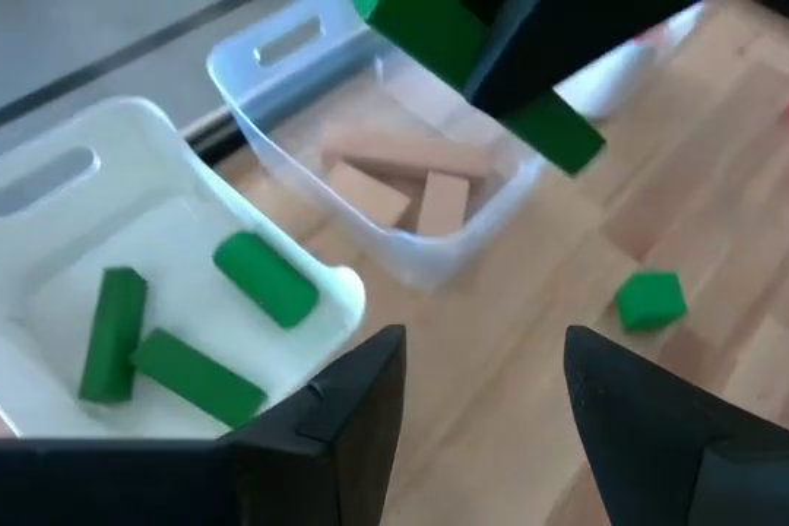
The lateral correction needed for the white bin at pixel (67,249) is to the left.
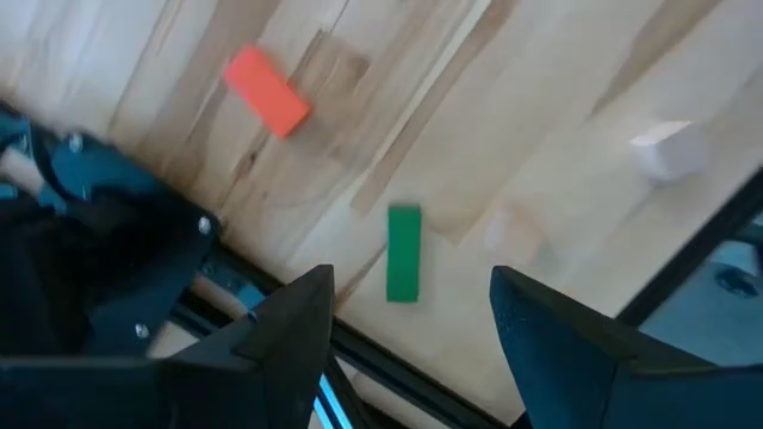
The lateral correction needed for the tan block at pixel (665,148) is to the right.
